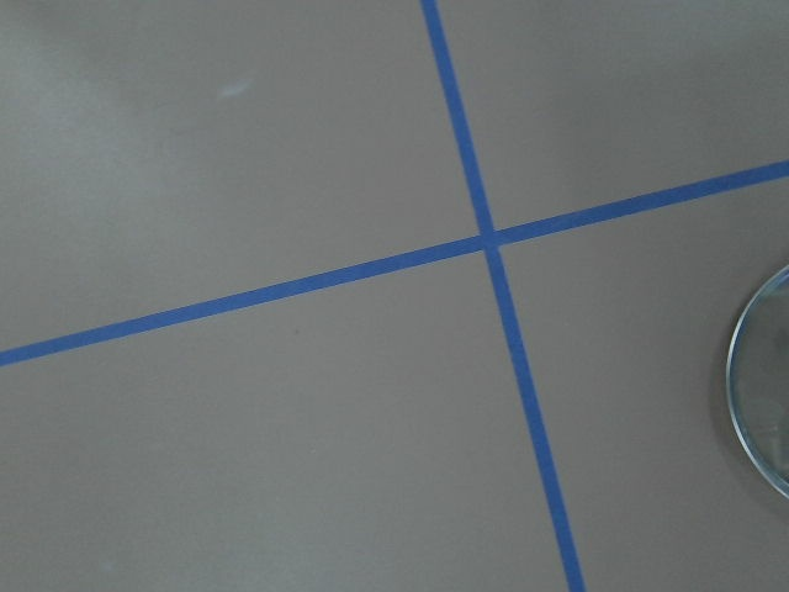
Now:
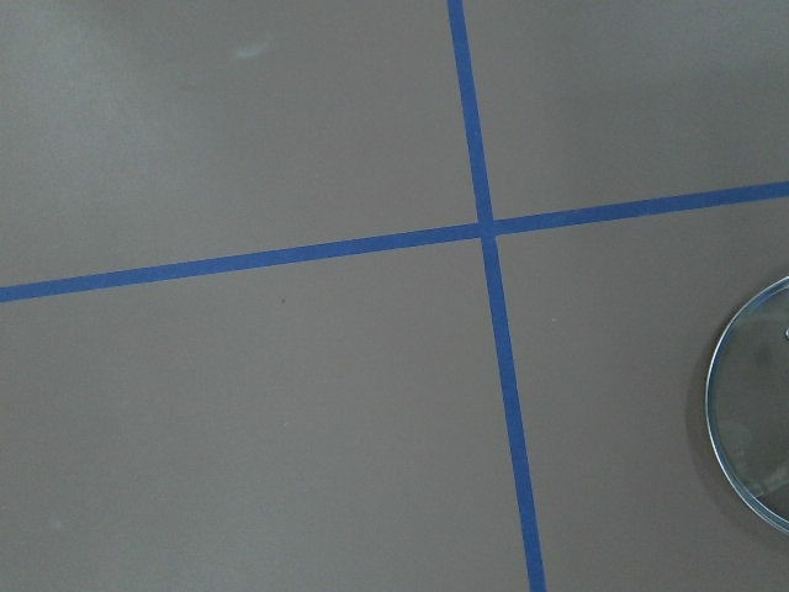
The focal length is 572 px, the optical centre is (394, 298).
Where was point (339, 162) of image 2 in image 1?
[336, 189]
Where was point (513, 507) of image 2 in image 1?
[543, 513]
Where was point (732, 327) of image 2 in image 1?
[748, 313]
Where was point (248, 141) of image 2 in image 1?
[244, 178]
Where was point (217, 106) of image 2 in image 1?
[210, 147]
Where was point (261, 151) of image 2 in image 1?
[258, 186]
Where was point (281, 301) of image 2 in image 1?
[294, 333]
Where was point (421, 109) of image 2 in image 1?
[411, 126]
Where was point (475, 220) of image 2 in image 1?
[476, 233]
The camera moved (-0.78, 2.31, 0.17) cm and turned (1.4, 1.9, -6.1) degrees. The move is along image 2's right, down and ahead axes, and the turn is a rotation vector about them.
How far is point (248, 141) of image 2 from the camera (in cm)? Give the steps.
In image 1: (244, 178)
Lens distortion: small
Corrected for the turn = (244, 178) rotated by (-1.4, -1.9, 6.1) degrees = (237, 175)
Parallax in y = 175 - 141 = 34 px
Pixels from centre = 175 - 298 = -123 px
Depth = (focal length · move down - pixels from centre · move ahead) / parallax = (572 · 2.31 - (-123) · 0.17) / 34 = (1321.32 - (-20.91)) / 34 = 1342.23 / 34 = 39.5 cm
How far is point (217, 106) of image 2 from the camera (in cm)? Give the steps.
In image 1: (210, 147)
Lens distortion: small
Corrected for the turn = (210, 147) rotated by (-1.4, -1.9, 6.1) degrees = (207, 141)
Parallax in y = 141 - 106 = 35 px
Pixels from centre = 141 - 298 = -157 px
Depth = (focal length · move down - pixels from centre · move ahead) / parallax = (572 · 2.31 - (-157) · 0.17) / 35 = (1321.32 - (-26.69)) / 35 = 1348.01 / 35 = 38.5 cm
